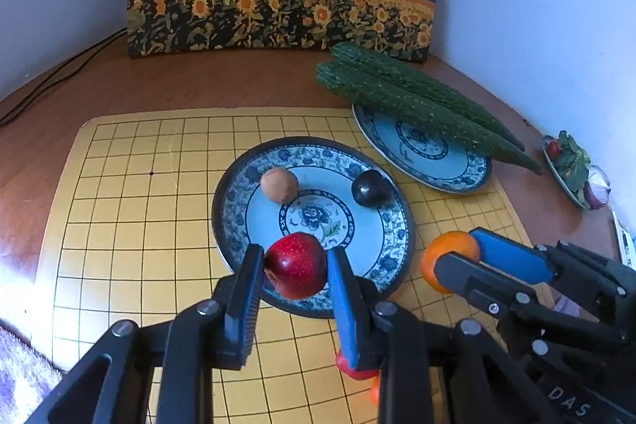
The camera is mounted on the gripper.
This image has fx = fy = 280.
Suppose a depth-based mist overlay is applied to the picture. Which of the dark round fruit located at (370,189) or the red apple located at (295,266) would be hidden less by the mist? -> the red apple
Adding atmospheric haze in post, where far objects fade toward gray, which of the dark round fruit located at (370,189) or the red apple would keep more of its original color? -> the red apple
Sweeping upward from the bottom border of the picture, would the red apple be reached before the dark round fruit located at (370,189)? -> yes
